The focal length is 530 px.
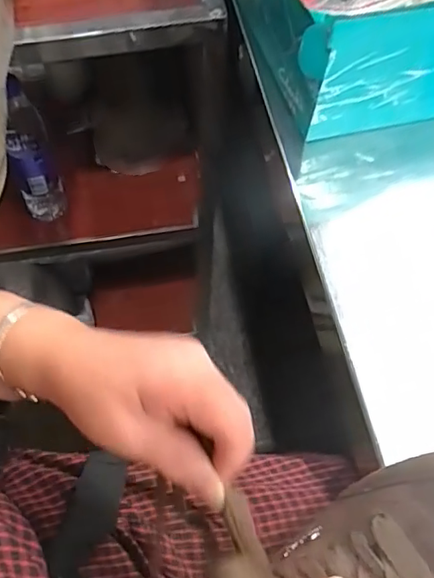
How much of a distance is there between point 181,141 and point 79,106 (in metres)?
0.19

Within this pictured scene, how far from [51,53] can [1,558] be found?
1.838ft

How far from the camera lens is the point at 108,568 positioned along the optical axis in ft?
1.02

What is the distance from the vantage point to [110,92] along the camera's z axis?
0.96 meters

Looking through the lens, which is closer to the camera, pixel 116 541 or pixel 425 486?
pixel 425 486

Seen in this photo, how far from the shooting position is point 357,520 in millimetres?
298

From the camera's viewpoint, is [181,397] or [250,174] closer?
[181,397]

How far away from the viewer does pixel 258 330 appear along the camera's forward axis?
1.36m

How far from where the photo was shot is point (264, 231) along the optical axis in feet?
4.00

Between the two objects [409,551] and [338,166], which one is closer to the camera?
[409,551]

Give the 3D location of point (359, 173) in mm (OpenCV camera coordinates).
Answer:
(141, -108, 584)

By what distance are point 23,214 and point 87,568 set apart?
2.272 ft

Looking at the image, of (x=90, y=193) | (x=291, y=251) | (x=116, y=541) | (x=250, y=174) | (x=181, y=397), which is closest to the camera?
(x=181, y=397)

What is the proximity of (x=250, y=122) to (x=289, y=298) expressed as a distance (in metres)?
0.45

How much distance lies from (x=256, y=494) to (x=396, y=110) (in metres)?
0.37

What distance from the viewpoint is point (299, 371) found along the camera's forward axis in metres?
1.37

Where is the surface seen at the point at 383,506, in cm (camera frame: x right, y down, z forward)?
(9.5, 12.7, 29.3)

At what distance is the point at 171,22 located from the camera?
0.63m

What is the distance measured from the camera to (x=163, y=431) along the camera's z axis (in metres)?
0.23

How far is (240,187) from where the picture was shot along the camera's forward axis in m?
1.14

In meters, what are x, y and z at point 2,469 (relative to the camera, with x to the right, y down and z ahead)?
(-0.158, 0.133, 0.355)

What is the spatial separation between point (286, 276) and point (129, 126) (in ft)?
1.62

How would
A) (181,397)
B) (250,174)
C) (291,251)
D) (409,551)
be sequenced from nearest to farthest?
(181,397), (409,551), (250,174), (291,251)
